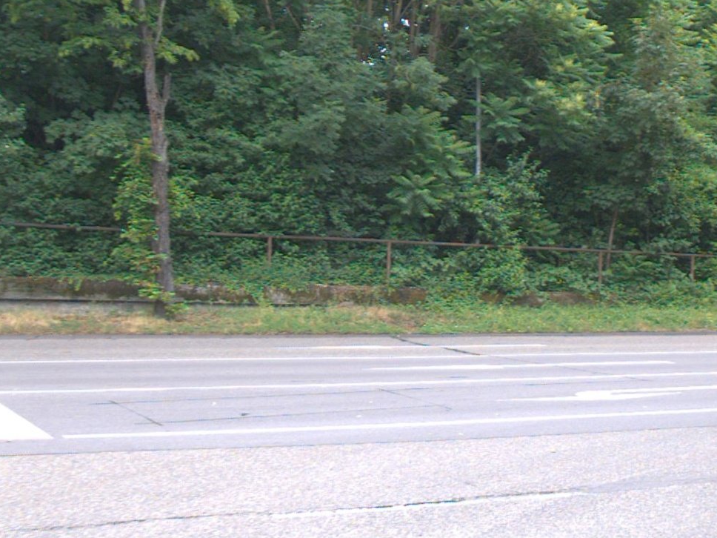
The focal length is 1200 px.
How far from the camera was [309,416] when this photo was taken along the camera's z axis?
36.3 feet

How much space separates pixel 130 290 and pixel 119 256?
3.31 feet

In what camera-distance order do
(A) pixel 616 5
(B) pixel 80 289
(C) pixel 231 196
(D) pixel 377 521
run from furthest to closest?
(A) pixel 616 5
(C) pixel 231 196
(B) pixel 80 289
(D) pixel 377 521

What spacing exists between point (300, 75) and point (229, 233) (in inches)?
125

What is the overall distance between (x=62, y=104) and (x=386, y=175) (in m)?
7.45

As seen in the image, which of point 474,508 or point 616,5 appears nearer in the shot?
point 474,508

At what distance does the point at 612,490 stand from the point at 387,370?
775 centimetres

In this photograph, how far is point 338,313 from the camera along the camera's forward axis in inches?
861

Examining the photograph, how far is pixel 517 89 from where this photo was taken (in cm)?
2524

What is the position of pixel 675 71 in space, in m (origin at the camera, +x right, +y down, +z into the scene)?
(6.83, -4.05, 25.55)

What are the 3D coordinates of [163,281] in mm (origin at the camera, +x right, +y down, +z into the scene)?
(-3299, 208, 20255)

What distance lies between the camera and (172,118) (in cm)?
2482

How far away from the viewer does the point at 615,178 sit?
26.1m

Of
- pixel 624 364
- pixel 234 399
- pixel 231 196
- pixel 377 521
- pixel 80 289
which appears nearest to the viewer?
pixel 377 521

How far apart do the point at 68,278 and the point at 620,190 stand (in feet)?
38.5

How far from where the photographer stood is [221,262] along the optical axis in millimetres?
22406

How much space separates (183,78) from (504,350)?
27.8ft

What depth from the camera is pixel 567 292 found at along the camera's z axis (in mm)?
25003

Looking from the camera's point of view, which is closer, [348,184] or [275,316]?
[275,316]

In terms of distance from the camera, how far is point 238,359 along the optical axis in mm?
16543

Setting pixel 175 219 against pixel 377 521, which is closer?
pixel 377 521

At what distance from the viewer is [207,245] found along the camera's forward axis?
73.1 ft

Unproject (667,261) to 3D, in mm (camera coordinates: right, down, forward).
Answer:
(6866, -166, 26537)
